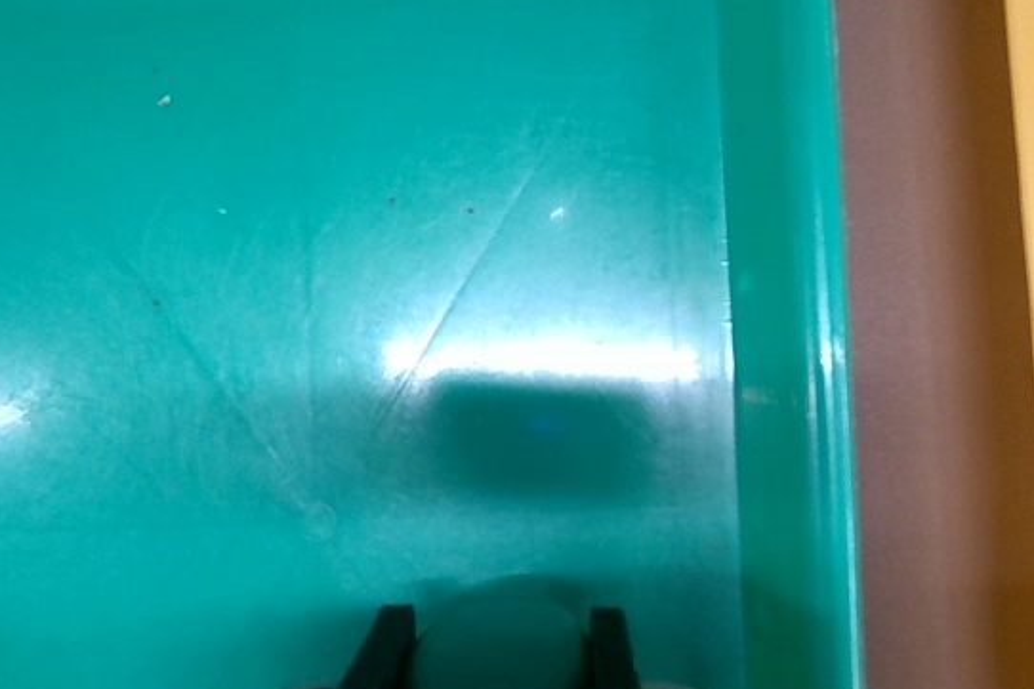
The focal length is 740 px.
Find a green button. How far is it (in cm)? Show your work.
Location: (496, 686)
Endpoints: (409, 677), (586, 677)
Apparent size = 586 - 409 = 177 px
Actual size ≈ 3.2 cm
Depth = focal length × actual size / apparent size = 740 × 3.2 / 177 = 13.4 cm
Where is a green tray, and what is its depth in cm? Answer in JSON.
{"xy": [390, 262], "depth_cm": 18.6}
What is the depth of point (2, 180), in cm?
18.8
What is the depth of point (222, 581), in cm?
18.5
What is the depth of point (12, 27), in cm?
18.9
